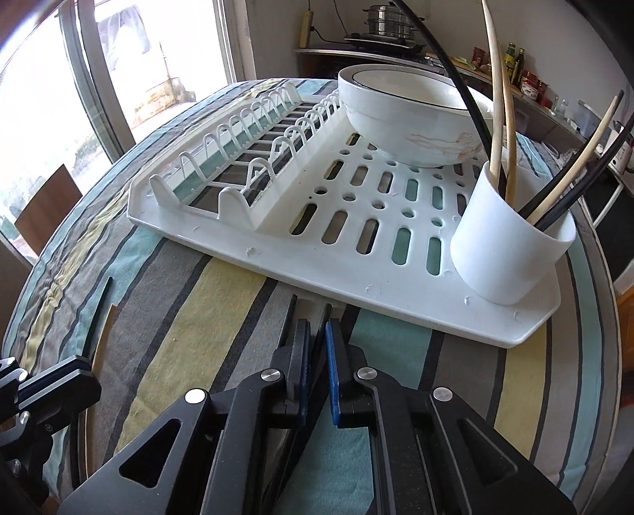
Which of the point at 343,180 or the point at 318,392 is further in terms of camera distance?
the point at 343,180

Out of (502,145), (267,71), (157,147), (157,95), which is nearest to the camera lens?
(502,145)

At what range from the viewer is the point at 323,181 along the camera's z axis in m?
0.188

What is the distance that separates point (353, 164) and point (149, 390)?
23.1 centimetres

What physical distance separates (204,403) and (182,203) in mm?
167

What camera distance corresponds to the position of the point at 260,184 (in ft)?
0.607

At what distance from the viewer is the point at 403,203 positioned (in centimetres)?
17.1

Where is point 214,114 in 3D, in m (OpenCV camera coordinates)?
(-0.165, -0.247, 0.319)

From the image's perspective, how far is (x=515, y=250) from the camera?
3.42 inches

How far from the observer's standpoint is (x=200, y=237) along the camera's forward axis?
0.152 meters

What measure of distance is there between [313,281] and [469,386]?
10.9cm

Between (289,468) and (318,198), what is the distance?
174 millimetres

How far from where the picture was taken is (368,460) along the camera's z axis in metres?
0.089

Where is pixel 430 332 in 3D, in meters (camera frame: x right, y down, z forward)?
(0.065, 0.038, 0.123)

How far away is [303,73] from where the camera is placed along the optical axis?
101.8cm

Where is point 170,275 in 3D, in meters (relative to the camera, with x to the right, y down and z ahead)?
(-0.103, 0.007, 0.153)

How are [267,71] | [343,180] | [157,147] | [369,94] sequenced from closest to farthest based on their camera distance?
[369,94], [343,180], [157,147], [267,71]

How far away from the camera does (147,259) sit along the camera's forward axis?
6.36 inches

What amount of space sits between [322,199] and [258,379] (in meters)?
0.135

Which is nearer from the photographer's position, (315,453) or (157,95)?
(315,453)

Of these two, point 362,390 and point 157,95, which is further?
point 157,95

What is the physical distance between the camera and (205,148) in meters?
0.228

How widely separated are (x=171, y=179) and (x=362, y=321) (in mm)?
216
